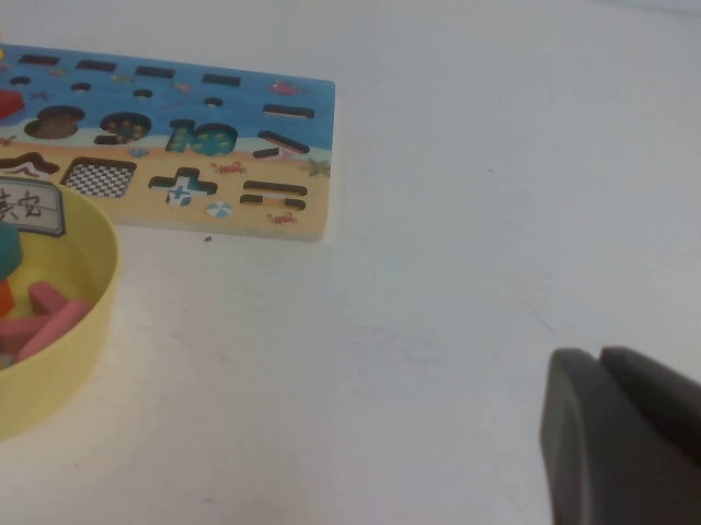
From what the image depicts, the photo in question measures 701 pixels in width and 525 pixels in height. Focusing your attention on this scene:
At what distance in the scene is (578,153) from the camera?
437mm

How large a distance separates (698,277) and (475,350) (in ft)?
0.46

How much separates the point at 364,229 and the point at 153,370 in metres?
0.14

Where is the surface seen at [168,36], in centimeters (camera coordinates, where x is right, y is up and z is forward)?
(-13.6, 18.3, 52.1)

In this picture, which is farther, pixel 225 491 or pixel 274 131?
pixel 274 131

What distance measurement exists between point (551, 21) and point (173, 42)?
0.33 m

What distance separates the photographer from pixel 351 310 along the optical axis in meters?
0.31

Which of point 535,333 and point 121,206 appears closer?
point 535,333

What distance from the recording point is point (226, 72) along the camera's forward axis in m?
0.48

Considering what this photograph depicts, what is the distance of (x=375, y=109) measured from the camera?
0.46 metres

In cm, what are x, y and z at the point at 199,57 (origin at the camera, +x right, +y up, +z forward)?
(-10.6, 16.0, 50.0)

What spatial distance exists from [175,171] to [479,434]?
0.753 feet

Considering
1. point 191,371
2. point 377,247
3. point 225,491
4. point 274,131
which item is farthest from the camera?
point 274,131

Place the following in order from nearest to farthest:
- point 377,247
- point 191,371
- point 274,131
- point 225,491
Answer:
point 225,491
point 191,371
point 377,247
point 274,131

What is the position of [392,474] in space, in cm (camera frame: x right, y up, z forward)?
(1.9, -7.6, 24.7)

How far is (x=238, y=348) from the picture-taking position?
0.29 metres

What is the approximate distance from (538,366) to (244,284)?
0.14m

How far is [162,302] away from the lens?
1.023 ft

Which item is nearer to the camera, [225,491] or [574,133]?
[225,491]

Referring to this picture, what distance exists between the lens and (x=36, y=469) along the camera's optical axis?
240 mm

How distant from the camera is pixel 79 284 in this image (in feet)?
1.00

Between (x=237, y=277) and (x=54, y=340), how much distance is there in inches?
3.66

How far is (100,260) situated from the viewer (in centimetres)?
29.0
